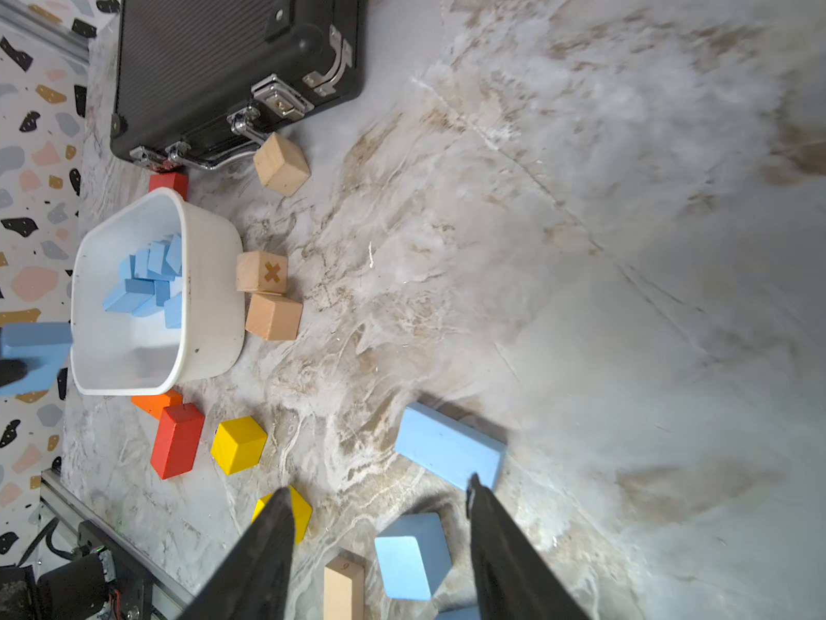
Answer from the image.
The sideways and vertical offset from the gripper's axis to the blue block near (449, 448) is 37 mm right and 67 mm down.
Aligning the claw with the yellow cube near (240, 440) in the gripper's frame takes 118 mm left and 129 mm down.
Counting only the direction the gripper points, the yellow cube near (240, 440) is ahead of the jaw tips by 145 mm.
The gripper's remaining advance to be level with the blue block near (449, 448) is 81 mm.
